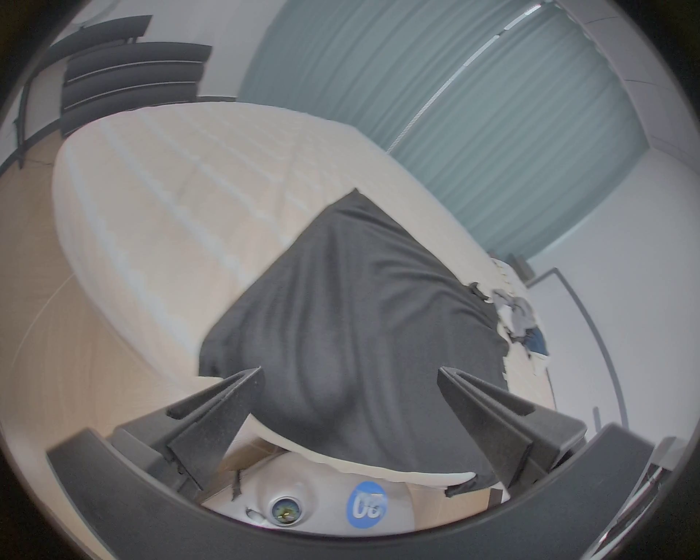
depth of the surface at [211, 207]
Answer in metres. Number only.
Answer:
0.172
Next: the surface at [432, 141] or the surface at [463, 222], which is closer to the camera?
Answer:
surface at [432, 141]
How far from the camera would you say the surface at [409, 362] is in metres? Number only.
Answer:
0.212
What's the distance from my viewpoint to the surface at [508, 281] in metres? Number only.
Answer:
1.122
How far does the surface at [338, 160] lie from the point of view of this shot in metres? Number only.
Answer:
0.474
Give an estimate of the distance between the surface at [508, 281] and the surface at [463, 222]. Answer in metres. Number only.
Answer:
0.658
